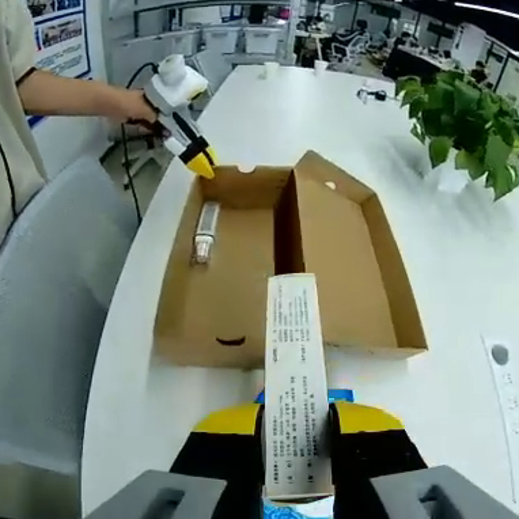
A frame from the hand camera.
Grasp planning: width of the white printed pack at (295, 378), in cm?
2.7
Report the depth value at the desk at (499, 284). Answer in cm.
46.0
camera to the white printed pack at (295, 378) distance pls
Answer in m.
0.121
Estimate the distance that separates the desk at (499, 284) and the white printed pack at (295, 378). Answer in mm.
521
